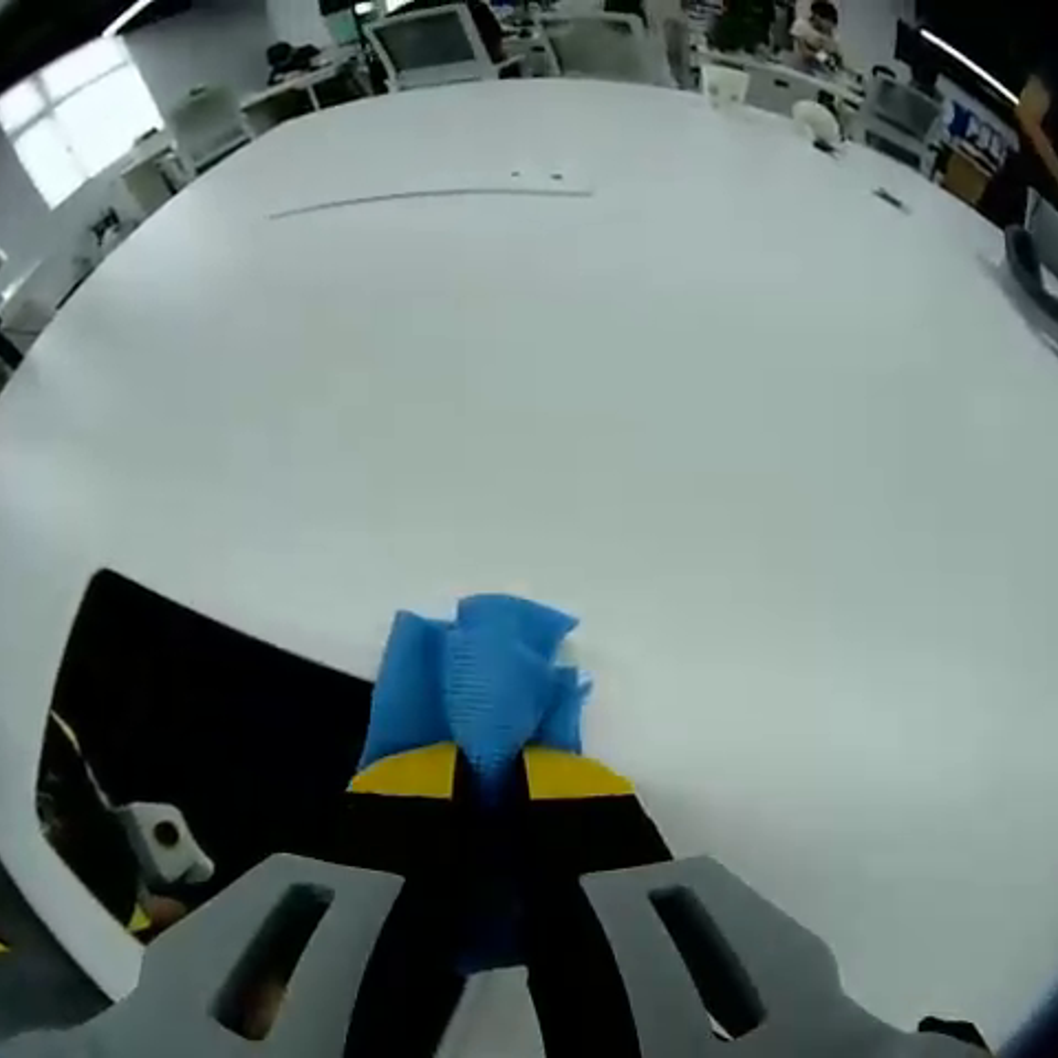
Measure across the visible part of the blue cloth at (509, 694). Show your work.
True span ≈ 5.5 cm
Endpoints: (380, 672), (580, 707)
Span in pixels = sqrt((580 - 380)^2 + (707 - 672)^2) = 203 px
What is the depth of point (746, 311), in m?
0.193
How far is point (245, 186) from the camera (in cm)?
43.7
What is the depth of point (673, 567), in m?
0.149
